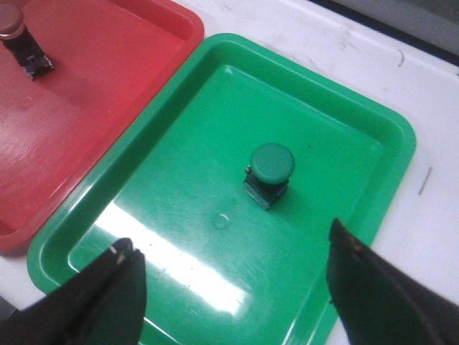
To move the red button seen at [21, 43] to the centre of the picture, should it be slid right or left? Format: JSON
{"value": "right"}

A point one quarter of the way from the red button seen at [21, 43] toward the green button seen at [270, 173] lies on which side of the red button seen at [21, 43], right or left? Format: JSON
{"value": "right"}

